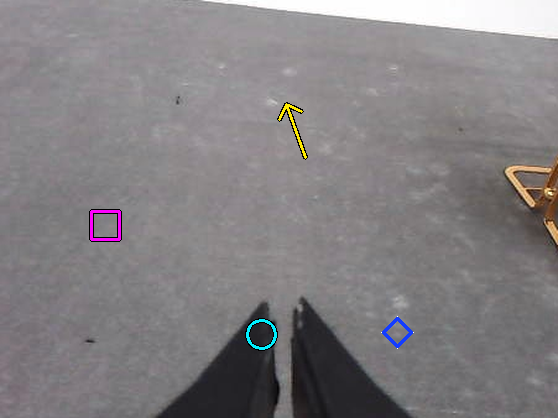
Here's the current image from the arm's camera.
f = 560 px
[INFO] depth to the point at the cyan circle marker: 0.110 meters
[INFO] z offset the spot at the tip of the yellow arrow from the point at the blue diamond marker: 0.194 meters
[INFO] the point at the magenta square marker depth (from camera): 0.317 meters
